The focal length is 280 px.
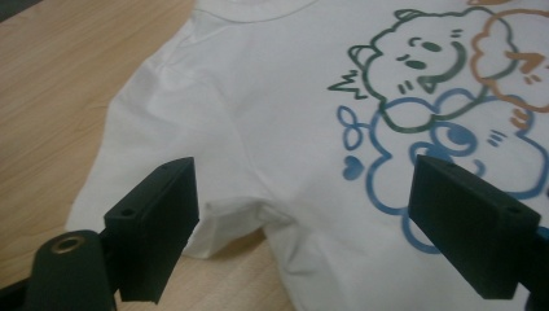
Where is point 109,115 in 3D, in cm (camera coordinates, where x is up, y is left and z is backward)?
(2.9, 12.2, -20.5)

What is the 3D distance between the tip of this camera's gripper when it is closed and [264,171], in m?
0.059

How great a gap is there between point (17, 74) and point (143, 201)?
10.40 inches

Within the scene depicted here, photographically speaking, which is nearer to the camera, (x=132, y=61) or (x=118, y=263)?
(x=118, y=263)

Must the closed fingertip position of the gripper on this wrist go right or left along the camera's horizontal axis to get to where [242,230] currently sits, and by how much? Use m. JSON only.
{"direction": "left", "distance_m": 0.027}

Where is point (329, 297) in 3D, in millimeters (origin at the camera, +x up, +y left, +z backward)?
(-69, -26, -136)

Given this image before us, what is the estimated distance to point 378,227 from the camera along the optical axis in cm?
14.8

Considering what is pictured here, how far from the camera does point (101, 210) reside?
17.1 cm

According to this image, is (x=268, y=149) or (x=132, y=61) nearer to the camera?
(x=268, y=149)

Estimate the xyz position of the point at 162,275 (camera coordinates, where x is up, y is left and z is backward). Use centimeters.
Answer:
(-3.2, 3.0, -7.5)

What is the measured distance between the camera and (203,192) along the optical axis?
6.64 inches

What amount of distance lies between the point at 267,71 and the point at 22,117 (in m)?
0.193

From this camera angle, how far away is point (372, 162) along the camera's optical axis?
164mm

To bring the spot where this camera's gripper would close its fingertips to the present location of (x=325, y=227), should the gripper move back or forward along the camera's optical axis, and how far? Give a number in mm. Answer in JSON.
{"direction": "forward", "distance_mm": 38}

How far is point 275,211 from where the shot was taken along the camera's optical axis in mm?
158

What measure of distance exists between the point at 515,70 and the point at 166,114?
23.6 cm

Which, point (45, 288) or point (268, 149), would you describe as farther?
point (268, 149)

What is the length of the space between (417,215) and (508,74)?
151 mm

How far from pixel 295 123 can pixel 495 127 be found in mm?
118

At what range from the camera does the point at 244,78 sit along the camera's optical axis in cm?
20.6

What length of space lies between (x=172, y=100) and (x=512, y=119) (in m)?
0.220

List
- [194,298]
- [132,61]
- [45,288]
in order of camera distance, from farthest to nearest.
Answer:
[132,61]
[194,298]
[45,288]

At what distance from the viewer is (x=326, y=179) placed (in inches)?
6.42

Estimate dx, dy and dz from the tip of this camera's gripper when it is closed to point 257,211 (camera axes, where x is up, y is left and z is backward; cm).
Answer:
(-2.4, 2.0, -4.6)

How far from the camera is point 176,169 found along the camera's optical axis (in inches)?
3.50

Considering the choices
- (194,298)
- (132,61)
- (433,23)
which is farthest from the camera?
(132,61)

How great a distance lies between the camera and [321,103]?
0.616 feet
